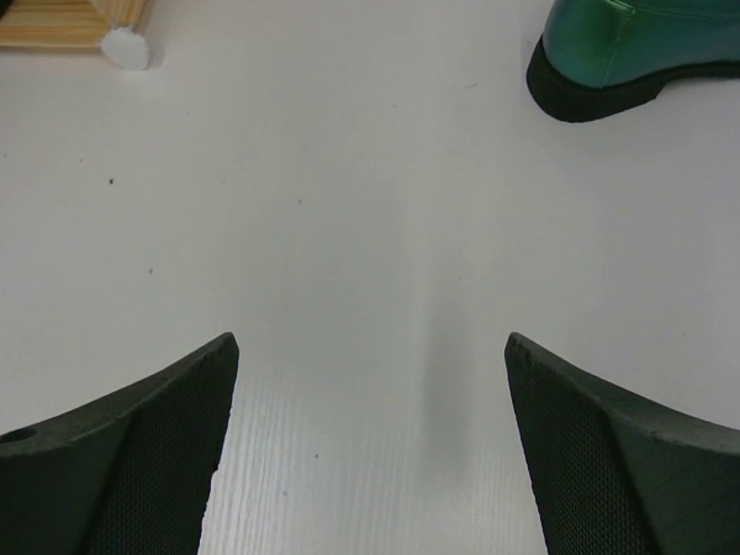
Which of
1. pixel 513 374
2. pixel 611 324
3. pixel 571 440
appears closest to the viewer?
pixel 571 440

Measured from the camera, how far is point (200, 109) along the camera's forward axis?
39.1 cm

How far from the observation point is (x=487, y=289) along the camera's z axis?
0.32 metres

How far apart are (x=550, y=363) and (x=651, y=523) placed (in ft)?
0.16

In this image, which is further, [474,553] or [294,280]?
[294,280]

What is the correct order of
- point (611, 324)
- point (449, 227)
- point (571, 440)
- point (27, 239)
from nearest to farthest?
point (571, 440) < point (611, 324) < point (449, 227) < point (27, 239)

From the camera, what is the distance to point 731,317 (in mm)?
299

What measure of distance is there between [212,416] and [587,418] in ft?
0.30

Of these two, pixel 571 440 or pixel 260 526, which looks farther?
pixel 260 526

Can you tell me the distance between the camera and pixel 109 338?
0.33 meters

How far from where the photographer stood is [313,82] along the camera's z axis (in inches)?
15.33

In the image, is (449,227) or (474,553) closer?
(474,553)

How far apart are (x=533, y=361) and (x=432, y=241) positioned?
218 mm

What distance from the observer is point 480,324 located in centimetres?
31.2

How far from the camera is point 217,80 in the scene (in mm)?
399

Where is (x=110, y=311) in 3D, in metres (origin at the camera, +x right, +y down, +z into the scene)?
(-0.183, 0.024, 0.339)

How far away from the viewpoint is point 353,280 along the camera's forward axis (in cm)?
33.0

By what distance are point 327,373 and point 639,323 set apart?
0.20m

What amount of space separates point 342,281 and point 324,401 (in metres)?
0.08

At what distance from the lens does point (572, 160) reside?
0.34m

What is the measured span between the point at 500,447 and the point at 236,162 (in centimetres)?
27.5

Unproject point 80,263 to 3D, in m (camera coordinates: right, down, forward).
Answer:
(-0.213, -0.010, 0.354)

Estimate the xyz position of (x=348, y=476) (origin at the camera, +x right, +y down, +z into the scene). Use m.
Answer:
(-0.013, 0.120, 0.289)
